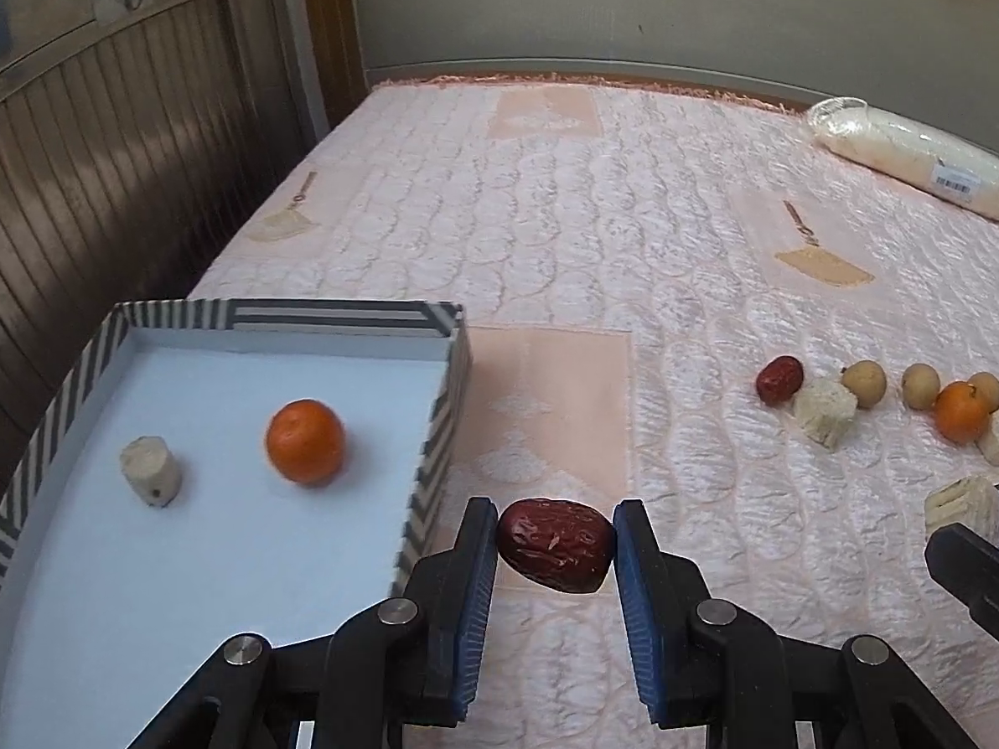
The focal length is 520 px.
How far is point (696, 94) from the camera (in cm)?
51.9
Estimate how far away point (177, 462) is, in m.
0.20
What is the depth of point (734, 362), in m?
0.25
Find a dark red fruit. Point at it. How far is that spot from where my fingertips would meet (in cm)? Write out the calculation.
Where the fingertips would meet: pixel (550, 529), depth ≈ 13.1 cm
Dark red fruit: pixel (561, 544), depth ≈ 10.8 cm
Ahead = object depth − fingertip depth = 10.8 − 13.1 = -2.3 cm
Right of the fingertips ≈ 0.2 cm
Down from the fingertips ≈ -0.3 cm
Straight-line distance = √(ahead² + right² + down²) = √((-2.3)² + 0.2² + (-0.3)²) = 2.3 cm
